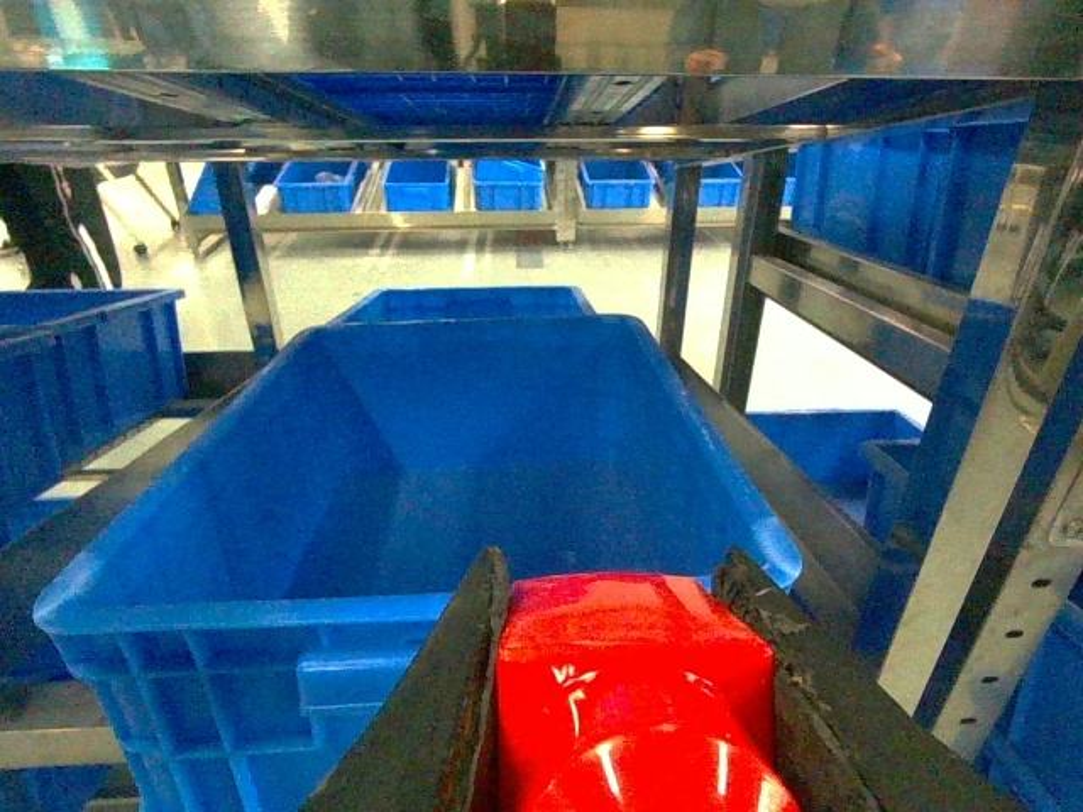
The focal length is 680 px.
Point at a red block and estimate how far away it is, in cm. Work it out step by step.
Location: (635, 675)
Endpoints: (496, 692), (772, 692)
Apparent size = 772 − 496 = 276 px
Physical size ≈ 3.1 cm
Depth = focal length × physical size ÷ apparent size = 680 × 3.1 ÷ 276 = 7.6 cm
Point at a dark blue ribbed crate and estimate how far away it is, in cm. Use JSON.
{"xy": [423, 459], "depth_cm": 71.7}
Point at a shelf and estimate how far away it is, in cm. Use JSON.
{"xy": [1016, 560], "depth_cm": 44.5}
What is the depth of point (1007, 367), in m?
0.34
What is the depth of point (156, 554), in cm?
34.6
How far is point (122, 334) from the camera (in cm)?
92.0
